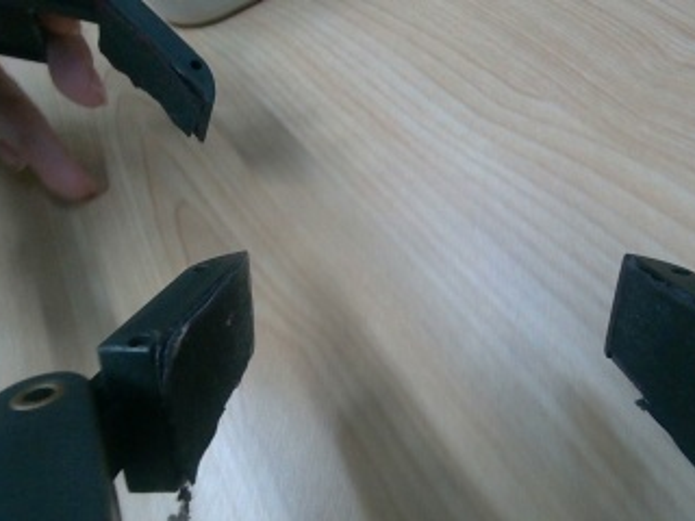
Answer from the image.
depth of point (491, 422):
11 centimeters
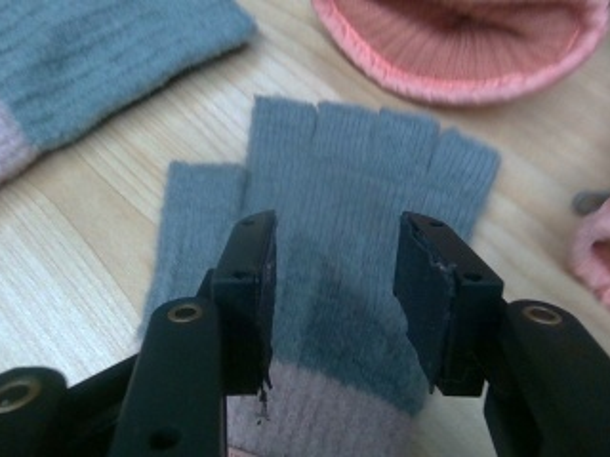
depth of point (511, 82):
14 centimeters
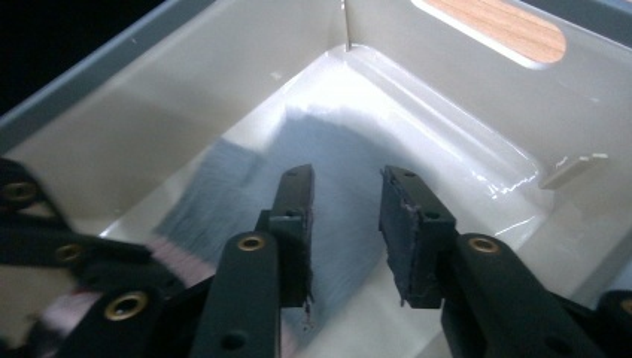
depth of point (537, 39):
13 centimeters
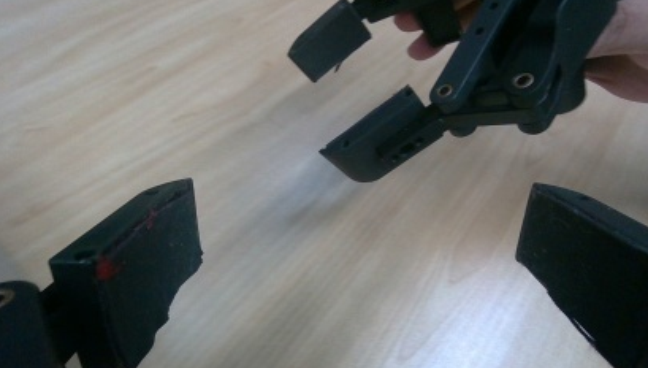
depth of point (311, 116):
28 centimeters
